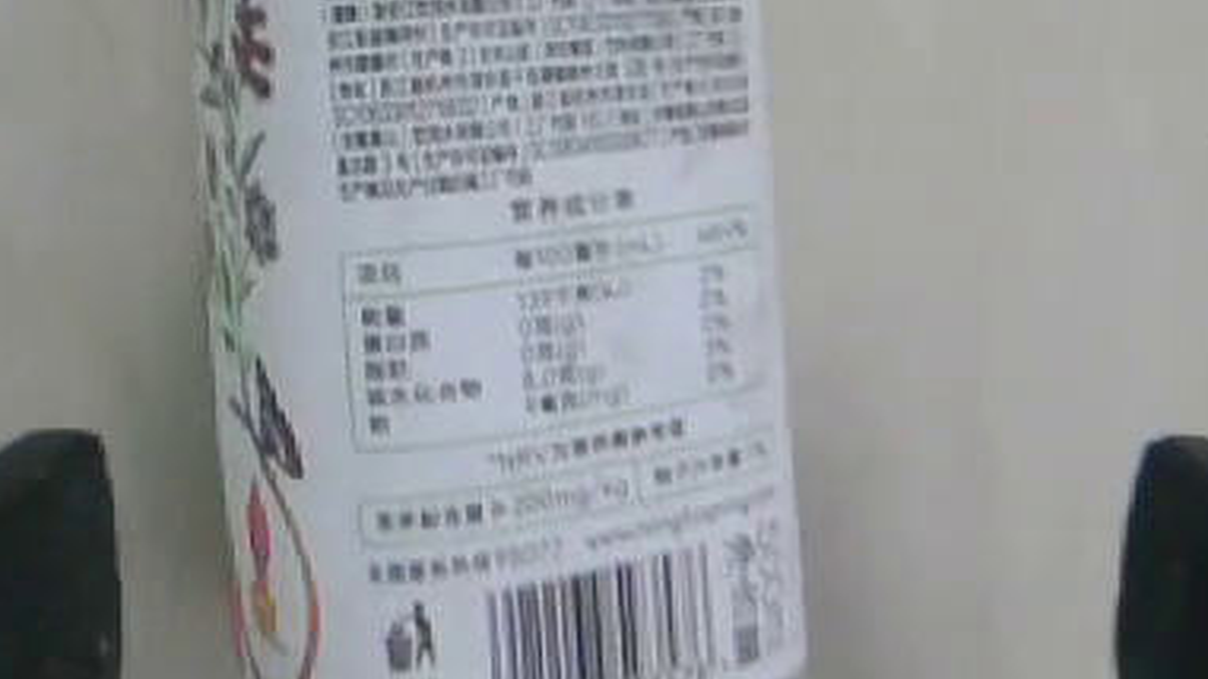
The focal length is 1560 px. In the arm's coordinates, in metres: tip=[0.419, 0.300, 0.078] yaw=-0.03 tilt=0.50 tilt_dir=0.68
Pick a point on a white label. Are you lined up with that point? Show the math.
White label: at (512, 242)
Where the gripper would land: (469, 426)
Error right in the image ≈ 0.004 m
Error up in the image ≈ 0.017 m
Image right, in the arm's axes = (cos(yaw), sin(yaw)) = (cos(-0.03), sin(-0.03)) = (1.000, -0.030)
Image up, in the arm's axes = (-sin(yaw), cos(yaw)) = (0.030, 1.000)
Move = error right × image right + error up × image up = 0.004 × (1.000, -0.030) + 0.017 × (0.030, 1.000) = (0.005, 0.017) m
Goal = tip + move = (0.419, 0.300) + (0.005, 0.017) = (0.424, 0.317) m
Distance to move = √(0.005² + 0.017²) = 0.018 m
Lined up (within 0.02 m)? 0.018 < 0.02, so yes
